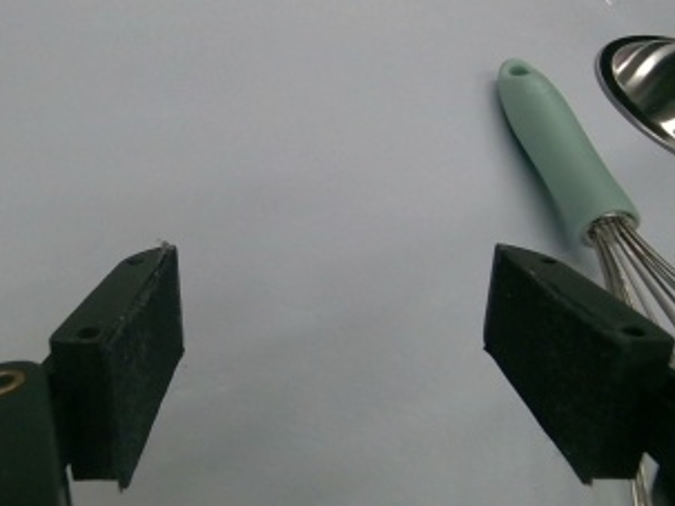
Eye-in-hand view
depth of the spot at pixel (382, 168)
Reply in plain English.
It's roughly 21.1 cm from the lens.
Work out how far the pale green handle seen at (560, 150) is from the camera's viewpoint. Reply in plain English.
The pale green handle seen at (560, 150) sits about 21.0 cm away.
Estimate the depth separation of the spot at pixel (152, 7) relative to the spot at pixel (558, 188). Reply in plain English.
I'd say 5.1 cm.
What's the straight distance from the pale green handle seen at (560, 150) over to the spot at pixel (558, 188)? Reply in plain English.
Best guess: 1.9 cm.
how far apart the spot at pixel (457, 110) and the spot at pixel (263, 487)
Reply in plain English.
Roughly 19.9 cm.
